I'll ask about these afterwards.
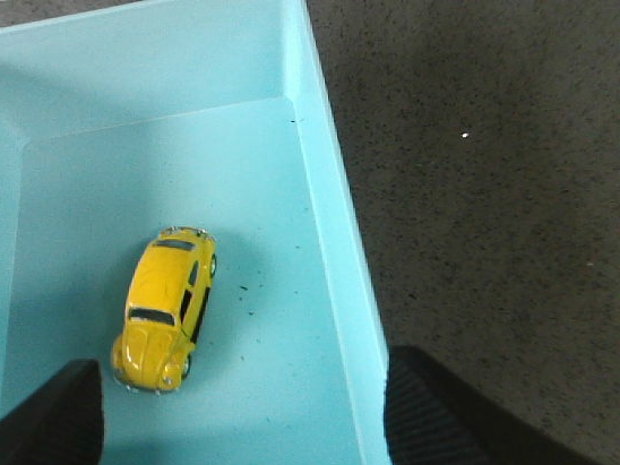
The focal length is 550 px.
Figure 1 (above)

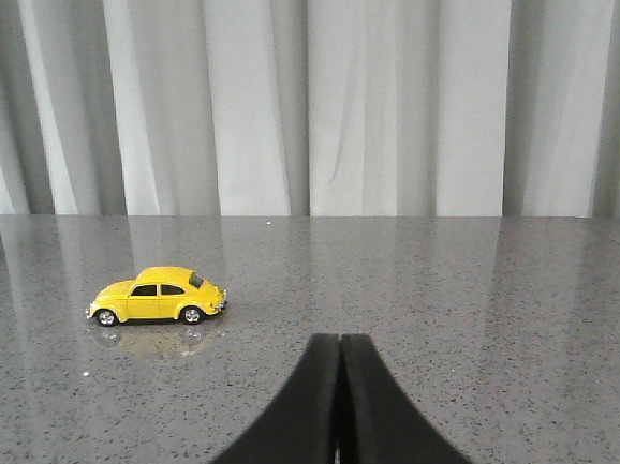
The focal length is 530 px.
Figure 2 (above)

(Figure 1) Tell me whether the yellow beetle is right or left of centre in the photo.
left
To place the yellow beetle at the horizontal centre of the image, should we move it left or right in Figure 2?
right
